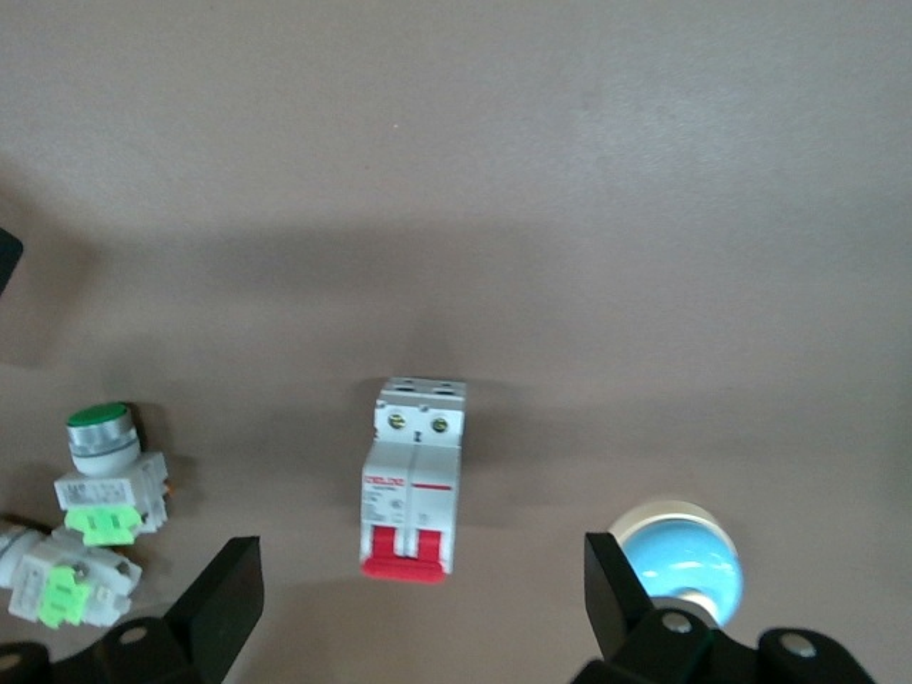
(1) If the gripper were to line up with the blue dome at (686, 557), would it shift left or right?
Solution: right
(2) how far till the fingertips are even with the blue dome at (686, 557)
[mm] Roughly is fine. Leave out the unit.
Solution: 83
(3) The gripper should point straight at the circuit breaker at (415, 478). How far must it move in each in-plane direction? [mm] Roughly is fine. Leave out the unit. Use signs: + is left and down.
Solution: [+5, -3]
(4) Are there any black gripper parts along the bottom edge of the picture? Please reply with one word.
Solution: Yes
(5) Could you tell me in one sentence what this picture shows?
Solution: A white circuit breaker with a red switch lies on a plain greyish surface between black gripper fingers, with two push-button-like electrical parts with bright green pieces on the left and a rounded blue and white object on the right.
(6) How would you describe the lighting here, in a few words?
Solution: Dim, with soft shadows
